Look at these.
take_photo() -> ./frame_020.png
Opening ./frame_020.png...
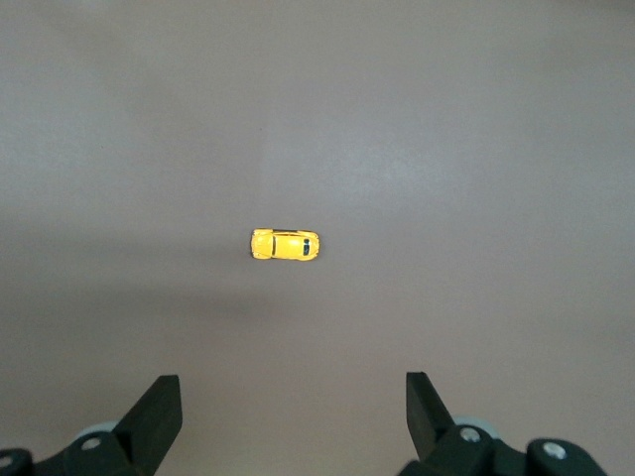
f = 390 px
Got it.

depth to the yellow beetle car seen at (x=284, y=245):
58cm
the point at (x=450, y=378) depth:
65cm
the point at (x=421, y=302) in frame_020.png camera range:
63cm
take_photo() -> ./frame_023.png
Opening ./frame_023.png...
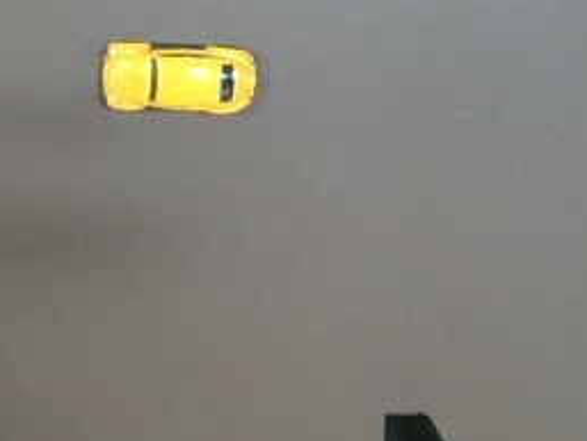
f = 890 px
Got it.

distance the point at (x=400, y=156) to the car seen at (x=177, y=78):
17cm
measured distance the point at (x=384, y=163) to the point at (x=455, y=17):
11cm
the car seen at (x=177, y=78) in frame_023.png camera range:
57cm
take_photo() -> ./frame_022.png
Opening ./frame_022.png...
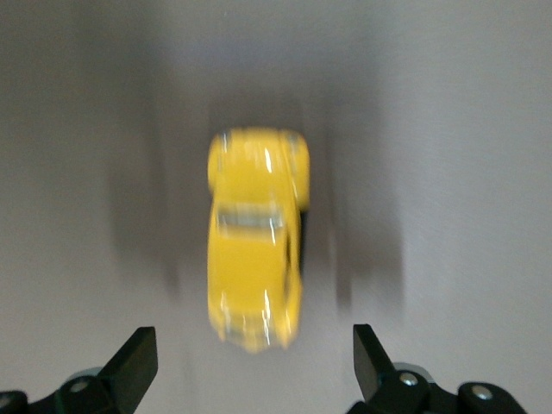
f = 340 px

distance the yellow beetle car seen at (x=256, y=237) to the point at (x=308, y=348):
8cm
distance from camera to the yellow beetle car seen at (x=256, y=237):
14cm
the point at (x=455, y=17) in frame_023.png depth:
62cm
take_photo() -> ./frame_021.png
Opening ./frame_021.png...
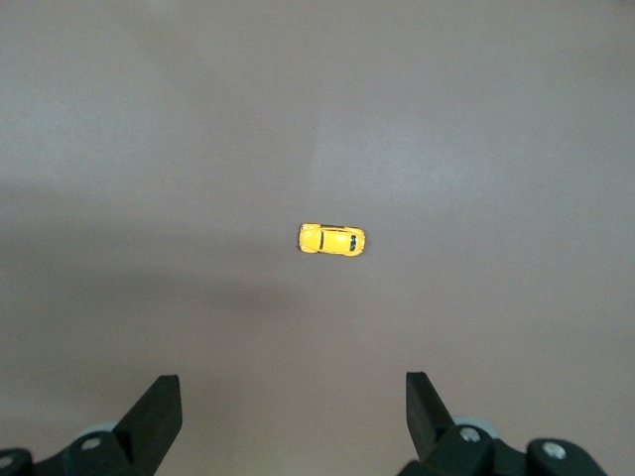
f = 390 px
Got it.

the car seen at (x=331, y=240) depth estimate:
60cm
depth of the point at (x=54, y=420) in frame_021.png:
69cm
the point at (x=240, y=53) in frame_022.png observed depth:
15cm
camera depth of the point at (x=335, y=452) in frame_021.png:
68cm
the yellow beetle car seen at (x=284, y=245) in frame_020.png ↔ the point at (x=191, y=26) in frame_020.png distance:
36cm
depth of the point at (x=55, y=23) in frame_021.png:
61cm
